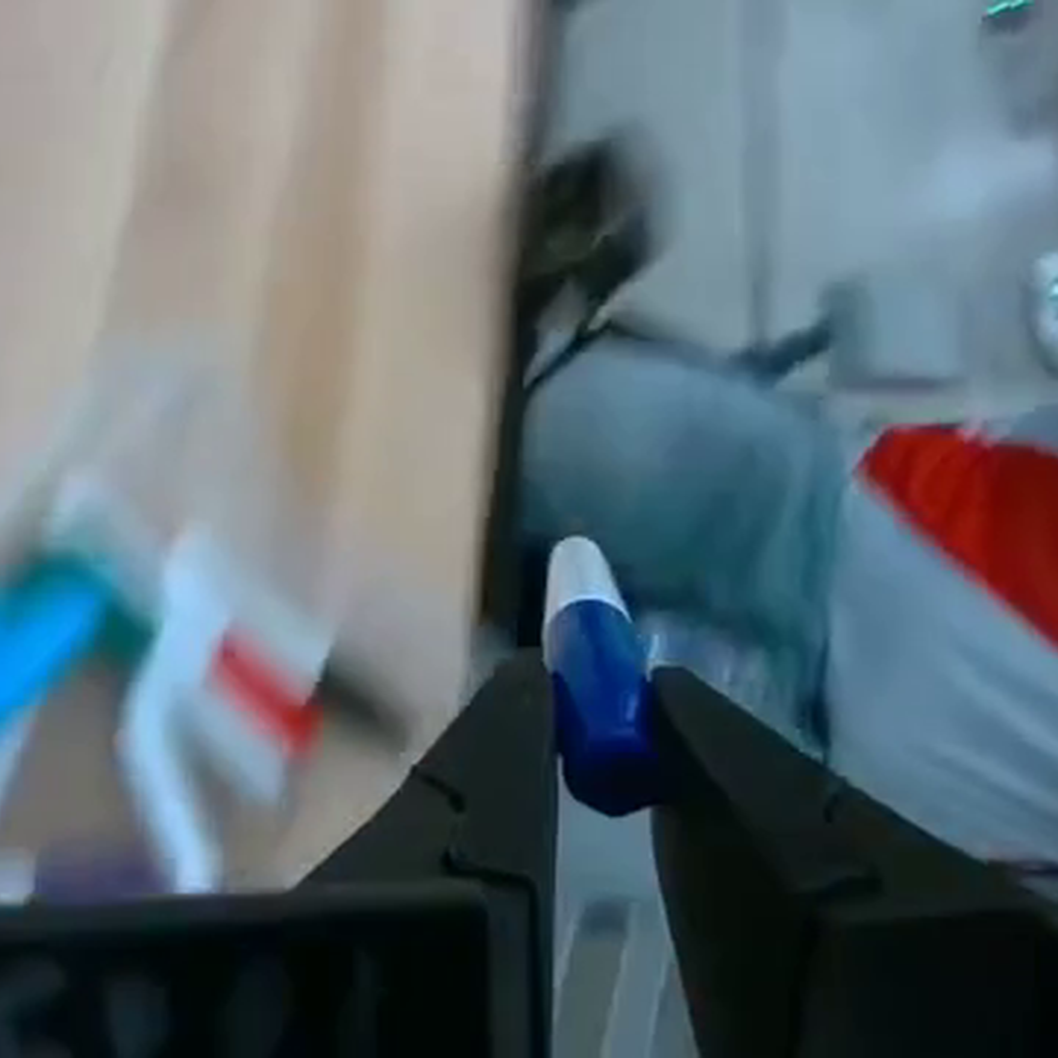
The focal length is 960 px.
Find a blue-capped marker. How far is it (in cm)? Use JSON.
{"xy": [592, 683], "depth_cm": 10.0}
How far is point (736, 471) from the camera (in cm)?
74.9
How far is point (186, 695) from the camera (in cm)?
22.7
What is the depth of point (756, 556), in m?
0.753
